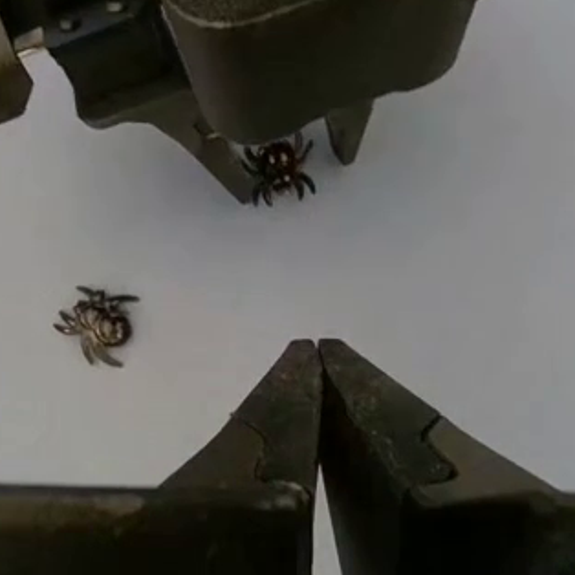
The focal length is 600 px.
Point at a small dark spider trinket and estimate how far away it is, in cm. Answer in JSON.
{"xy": [96, 319], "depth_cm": 21.0}
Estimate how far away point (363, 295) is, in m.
0.204
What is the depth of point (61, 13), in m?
0.149
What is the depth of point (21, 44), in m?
0.146
